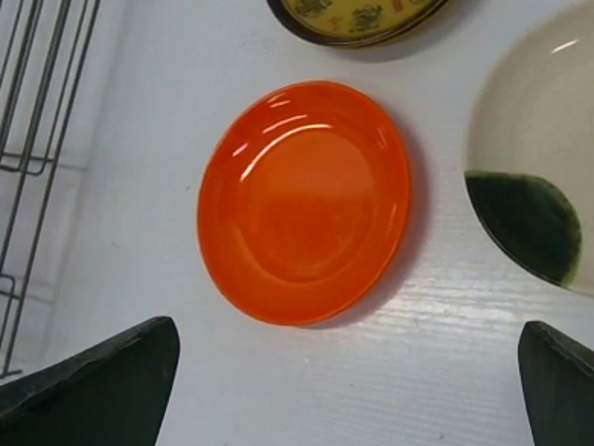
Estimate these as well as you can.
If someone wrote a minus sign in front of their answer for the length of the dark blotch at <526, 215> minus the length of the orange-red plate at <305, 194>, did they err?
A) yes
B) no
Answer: B
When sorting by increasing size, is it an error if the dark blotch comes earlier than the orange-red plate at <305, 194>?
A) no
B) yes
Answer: A
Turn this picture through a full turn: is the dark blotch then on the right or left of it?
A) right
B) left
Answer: A
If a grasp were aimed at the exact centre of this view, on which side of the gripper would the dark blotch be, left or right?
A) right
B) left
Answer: A
